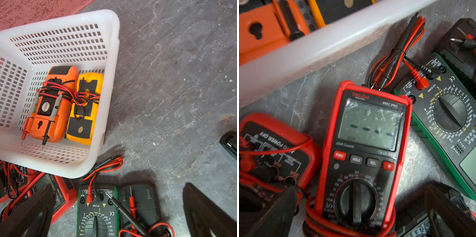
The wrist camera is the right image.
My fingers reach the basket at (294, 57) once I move 3.3 centimetres left, 8.3 centimetres up and 1.1 centimetres forward.
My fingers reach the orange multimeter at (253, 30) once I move 9.1 centimetres left, 9.9 centimetres up and 7.2 centimetres forward.
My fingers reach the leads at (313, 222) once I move 4.0 centimetres left, 3.9 centimetres down and 0.1 centimetres forward.
